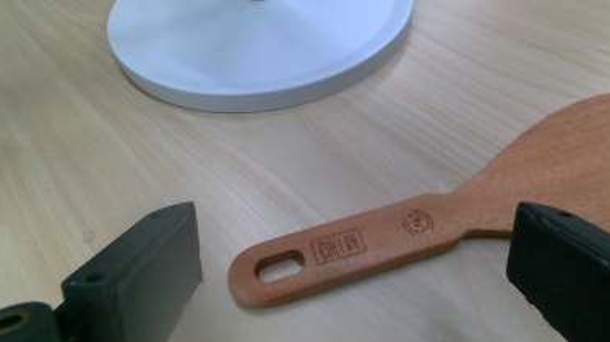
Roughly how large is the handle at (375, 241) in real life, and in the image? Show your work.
True span ≈ 9.5 cm
Endpoints: (231, 285), (464, 215)
Span in the image = sqrt((464 - 231)^2 + (285 - 215)^2) = 243 px
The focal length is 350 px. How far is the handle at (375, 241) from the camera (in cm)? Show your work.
Depth = focal length * true span / span in the image = 350 * 9.5 / 243 = 13.7 cm
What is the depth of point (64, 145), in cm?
18.7
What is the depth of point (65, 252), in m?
0.152
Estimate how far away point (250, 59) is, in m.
0.202
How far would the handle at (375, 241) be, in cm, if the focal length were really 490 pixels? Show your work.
Depth = focal length * true span / span in the image = 490 * 9.5 / 243 = 19.2 cm
